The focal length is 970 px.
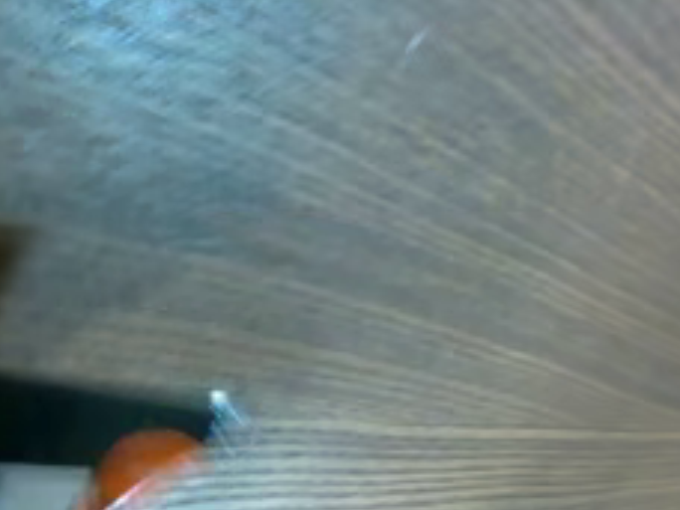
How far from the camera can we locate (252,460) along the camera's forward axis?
0.210 metres

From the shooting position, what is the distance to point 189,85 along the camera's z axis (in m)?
0.134

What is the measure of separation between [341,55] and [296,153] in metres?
0.017

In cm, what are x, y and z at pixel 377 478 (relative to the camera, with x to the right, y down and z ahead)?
(0.9, 6.0, 25.9)

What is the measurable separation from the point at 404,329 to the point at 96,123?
4.13 inches

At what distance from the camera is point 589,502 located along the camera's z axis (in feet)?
1.329

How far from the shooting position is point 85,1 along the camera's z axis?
0.381ft

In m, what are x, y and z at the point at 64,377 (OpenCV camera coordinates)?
(-0.045, 0.020, 0.154)

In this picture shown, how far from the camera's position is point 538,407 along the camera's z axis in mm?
301

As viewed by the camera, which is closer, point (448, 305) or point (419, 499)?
point (448, 305)

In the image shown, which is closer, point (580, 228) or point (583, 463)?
point (580, 228)

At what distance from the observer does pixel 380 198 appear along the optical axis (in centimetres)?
18.1

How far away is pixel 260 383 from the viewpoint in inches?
7.62

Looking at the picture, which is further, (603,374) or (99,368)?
(603,374)

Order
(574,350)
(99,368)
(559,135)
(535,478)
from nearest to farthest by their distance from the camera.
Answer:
1. (99,368)
2. (559,135)
3. (574,350)
4. (535,478)

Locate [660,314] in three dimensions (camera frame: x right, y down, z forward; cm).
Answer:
(9.5, 1.9, 31.3)

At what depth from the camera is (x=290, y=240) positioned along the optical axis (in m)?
0.171

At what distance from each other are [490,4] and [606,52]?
0.041 meters

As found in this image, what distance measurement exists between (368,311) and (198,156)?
6.9cm

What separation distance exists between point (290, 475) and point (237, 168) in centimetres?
10.0

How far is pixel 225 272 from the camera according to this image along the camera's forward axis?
0.541 feet

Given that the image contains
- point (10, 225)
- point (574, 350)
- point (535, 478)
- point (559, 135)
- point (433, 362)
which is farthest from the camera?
point (535, 478)

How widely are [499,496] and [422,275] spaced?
5.95 inches
